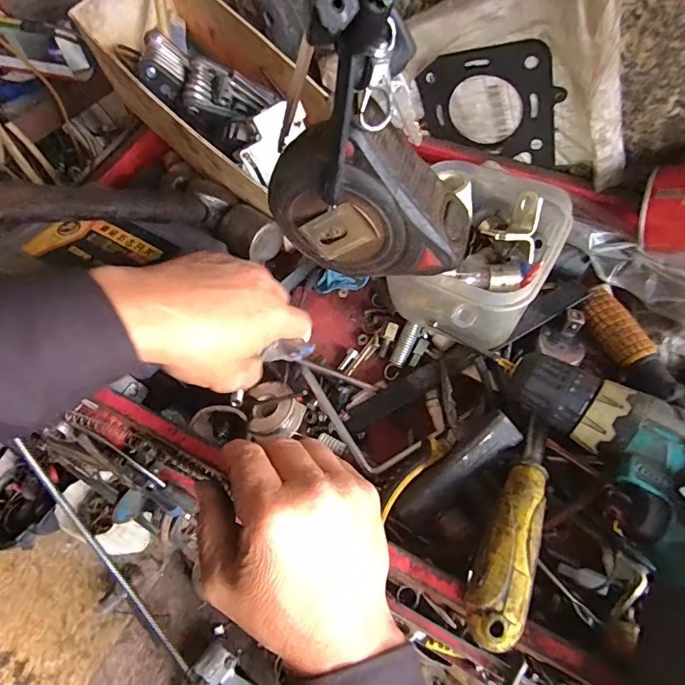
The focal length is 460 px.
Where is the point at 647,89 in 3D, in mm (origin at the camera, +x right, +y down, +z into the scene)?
(217, -180, 326)

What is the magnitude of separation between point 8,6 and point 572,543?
31.73 inches

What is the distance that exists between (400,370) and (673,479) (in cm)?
19.0

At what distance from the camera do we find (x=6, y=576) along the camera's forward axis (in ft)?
4.311

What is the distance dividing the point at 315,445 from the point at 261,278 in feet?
0.379

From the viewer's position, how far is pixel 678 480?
247mm

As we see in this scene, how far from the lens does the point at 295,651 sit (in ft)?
0.713

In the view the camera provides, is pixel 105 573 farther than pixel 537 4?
Yes

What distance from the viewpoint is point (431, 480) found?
0.984 ft

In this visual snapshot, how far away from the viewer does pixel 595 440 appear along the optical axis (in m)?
0.274

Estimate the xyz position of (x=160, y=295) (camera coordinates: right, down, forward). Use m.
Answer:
(-0.102, -0.026, 0.257)

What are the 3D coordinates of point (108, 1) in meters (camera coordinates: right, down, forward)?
(-0.199, -0.290, 0.390)

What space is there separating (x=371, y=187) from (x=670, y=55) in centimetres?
27.6

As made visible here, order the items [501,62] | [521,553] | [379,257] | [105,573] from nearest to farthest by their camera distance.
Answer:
[379,257] < [521,553] < [501,62] < [105,573]

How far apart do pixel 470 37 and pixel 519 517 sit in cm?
33.3

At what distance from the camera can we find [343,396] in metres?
0.361

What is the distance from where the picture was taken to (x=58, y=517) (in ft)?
3.912

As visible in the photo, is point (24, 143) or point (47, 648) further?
point (47, 648)

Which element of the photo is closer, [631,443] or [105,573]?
[631,443]

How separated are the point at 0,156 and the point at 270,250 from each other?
0.310 m

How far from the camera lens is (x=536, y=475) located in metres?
0.279

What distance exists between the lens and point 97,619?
1236 millimetres

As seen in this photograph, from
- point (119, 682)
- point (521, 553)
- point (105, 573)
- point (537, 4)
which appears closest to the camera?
point (521, 553)
